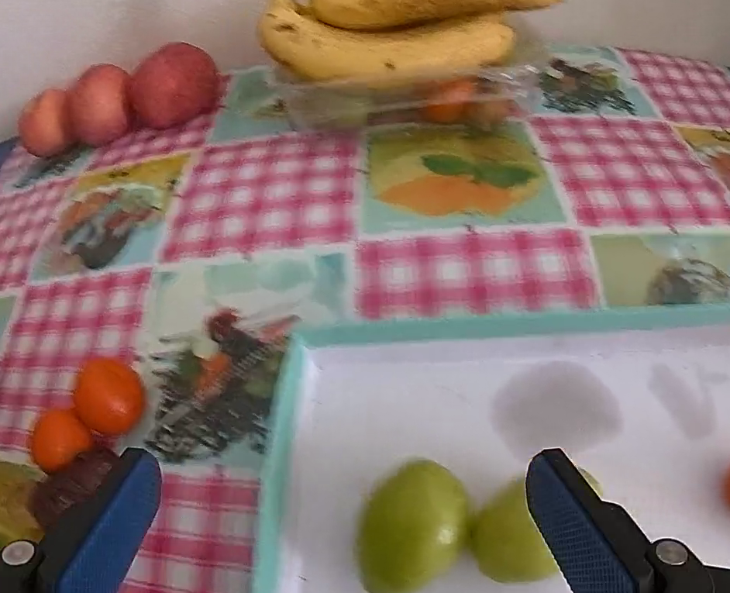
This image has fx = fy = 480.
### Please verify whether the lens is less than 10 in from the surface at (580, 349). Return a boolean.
True

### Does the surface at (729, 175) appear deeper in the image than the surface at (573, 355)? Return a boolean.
True

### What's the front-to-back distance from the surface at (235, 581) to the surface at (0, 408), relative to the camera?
2.5 in.

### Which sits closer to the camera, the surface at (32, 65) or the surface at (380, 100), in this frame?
The surface at (380, 100).

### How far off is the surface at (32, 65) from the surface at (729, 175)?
26.3 in.

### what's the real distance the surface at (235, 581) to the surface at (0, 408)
7.7 in.

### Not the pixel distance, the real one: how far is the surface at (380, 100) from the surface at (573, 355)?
7.3 in.

